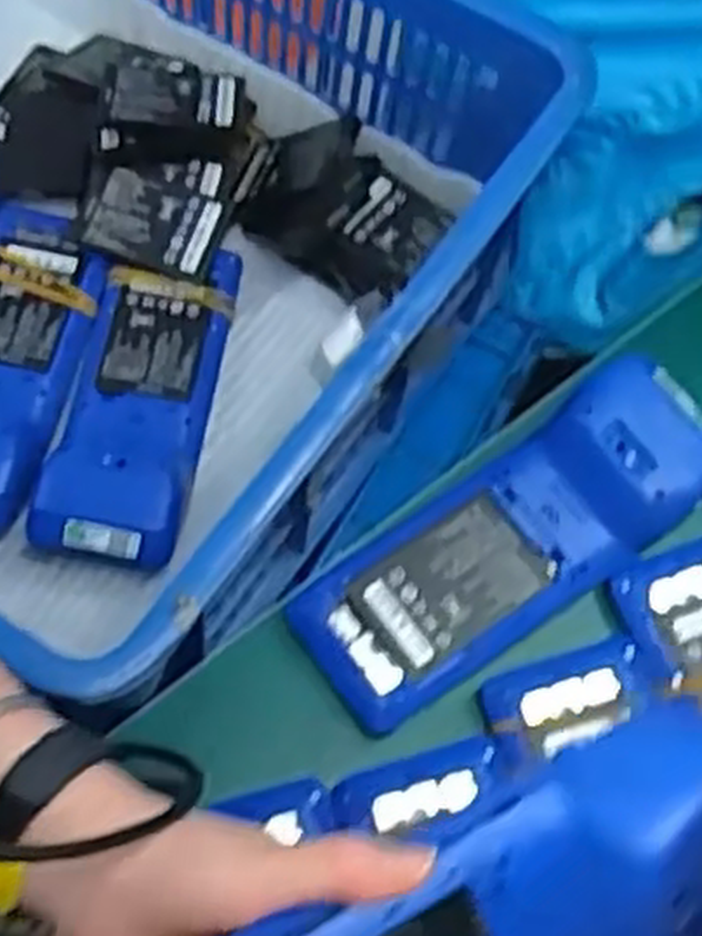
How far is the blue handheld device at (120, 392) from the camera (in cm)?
67.0
